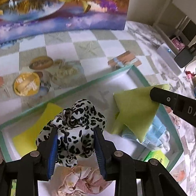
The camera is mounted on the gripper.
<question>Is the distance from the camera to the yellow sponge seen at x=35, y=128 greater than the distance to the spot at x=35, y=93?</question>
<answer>no</answer>
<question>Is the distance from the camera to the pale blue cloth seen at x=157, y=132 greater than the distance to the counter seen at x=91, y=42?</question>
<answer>no</answer>
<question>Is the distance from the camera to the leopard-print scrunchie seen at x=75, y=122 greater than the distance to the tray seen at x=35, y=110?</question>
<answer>no</answer>
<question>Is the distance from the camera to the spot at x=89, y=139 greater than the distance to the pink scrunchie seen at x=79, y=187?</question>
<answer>no</answer>
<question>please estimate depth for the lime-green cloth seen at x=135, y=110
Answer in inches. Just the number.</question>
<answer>7.1</answer>
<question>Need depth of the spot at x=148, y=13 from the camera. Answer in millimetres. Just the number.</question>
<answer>419</answer>
